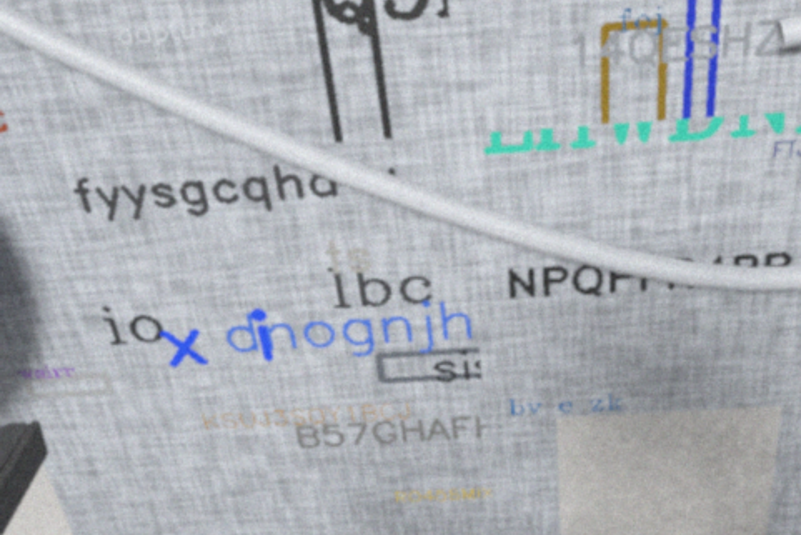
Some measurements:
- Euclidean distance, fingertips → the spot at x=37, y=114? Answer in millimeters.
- 184 mm
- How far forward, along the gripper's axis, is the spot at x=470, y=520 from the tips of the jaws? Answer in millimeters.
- 144 mm
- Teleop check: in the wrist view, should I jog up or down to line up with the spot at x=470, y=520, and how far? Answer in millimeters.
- Down 175 mm
